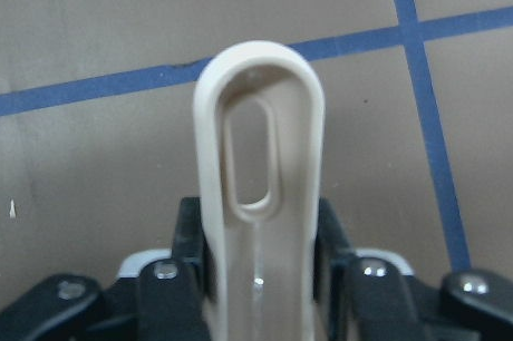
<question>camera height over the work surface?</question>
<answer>0.243 m</answer>
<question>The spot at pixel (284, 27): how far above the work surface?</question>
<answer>0.000 m</answer>
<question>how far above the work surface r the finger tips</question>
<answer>0.083 m</answer>
